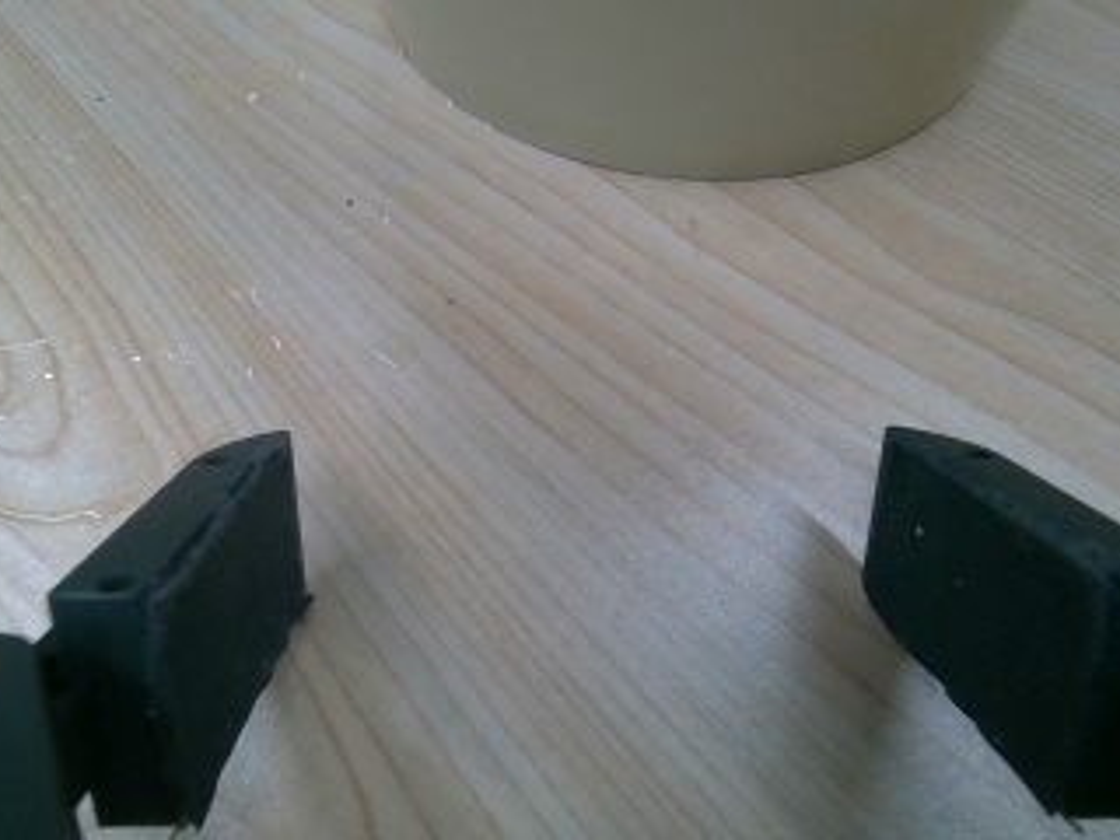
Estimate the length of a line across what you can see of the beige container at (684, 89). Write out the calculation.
True size ≈ 9.7 cm
Edge pixels: (442, 89), (964, 89)
Apparent size = 964 - 442 = 522 px
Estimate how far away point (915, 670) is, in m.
0.097
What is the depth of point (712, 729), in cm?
9.4
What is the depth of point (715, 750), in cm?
9.3
